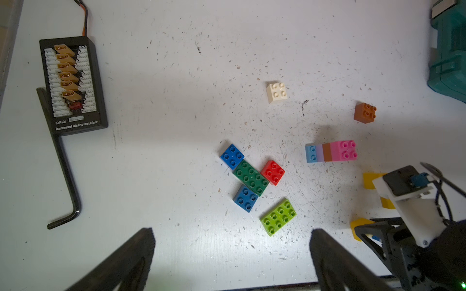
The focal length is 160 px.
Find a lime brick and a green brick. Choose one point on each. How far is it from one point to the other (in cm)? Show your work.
Lime brick: pixel (278, 216), depth: about 29.2 cm
Green brick: pixel (249, 177), depth: about 29.2 cm
Offset across the image: about 8.4 cm
Depth offset = 29.2 - 29.2 = 0.0 cm
Straight-line distance = sqrt(offset across the image^2 + depth offset^2) = sqrt(8.4^2 + 0.0^2) = 8.4 cm
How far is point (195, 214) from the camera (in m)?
0.28
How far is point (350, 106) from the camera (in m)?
0.36
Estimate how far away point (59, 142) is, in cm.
25.3
